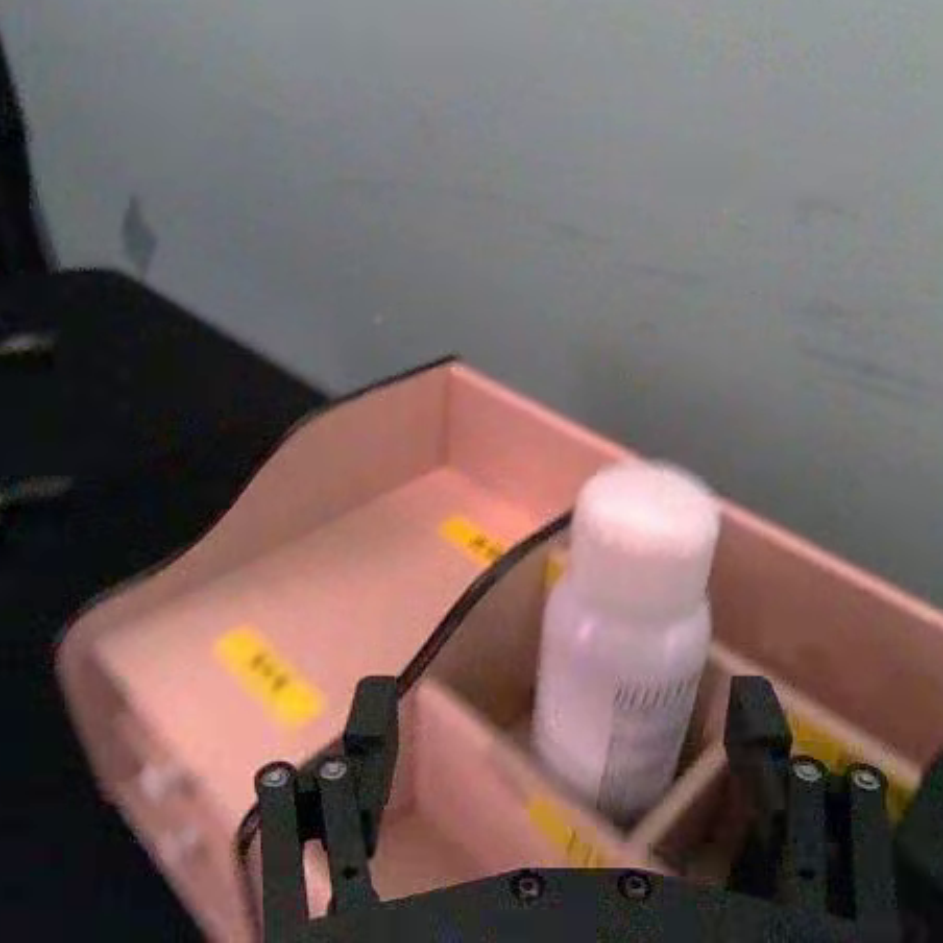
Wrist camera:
The facial cleanser located at column 624, row 641 less wide than 0.07 m? Answer yes or no.
Answer: Yes.
How far is the tiered storage box located at column 332, row 555 away from the facial cleanser located at column 624, row 641, in m? Reply in plain English.
Answer: ~0.170 m
Estimate the distance between the camera and the tiered storage box located at column 332, row 555. Report lengths in m. Reply in plain English.
Answer: Maybe 0.336 m.
What's the range from the camera to the facial cleanser located at column 624, row 641, in m? Reply in plain English.
Answer: The depth is 0.201 m.
